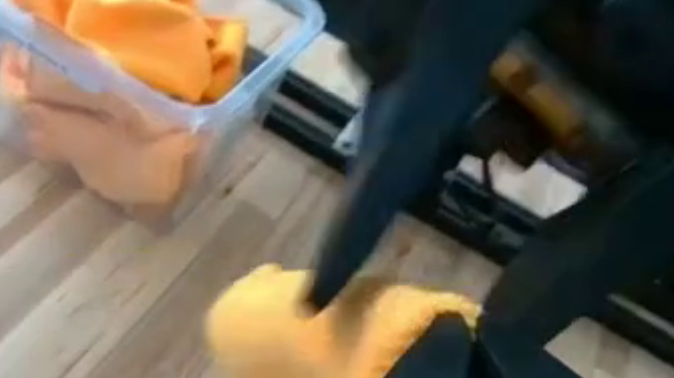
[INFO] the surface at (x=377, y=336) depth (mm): 112
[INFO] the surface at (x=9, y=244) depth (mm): 485
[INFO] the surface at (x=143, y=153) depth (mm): 484
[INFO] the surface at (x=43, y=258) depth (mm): 485
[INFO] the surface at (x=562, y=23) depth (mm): 144
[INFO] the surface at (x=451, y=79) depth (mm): 132
